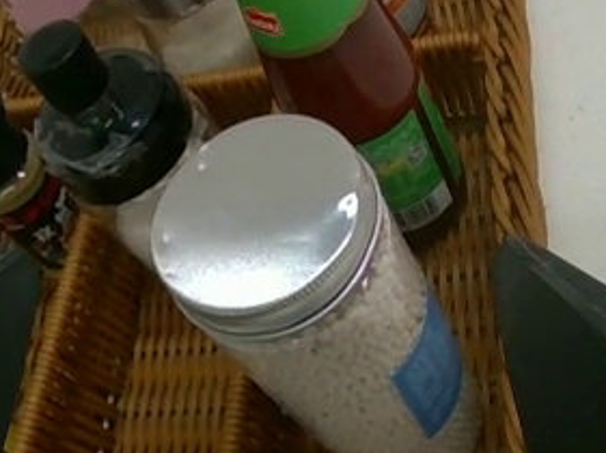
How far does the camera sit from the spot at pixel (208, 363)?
0.371 meters
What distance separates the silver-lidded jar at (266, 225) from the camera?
0.207 meters
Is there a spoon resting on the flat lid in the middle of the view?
No, nothing is resting on that lid.
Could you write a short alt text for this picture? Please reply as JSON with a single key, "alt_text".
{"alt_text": "A clear jar of pale grains leaning in a woven basket among other bottles and containers"}
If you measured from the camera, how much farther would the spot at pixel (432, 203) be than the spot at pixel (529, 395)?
0.209 meters
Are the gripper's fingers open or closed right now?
The gripper is open, with its dark fingers spread apart at the left and right edges.
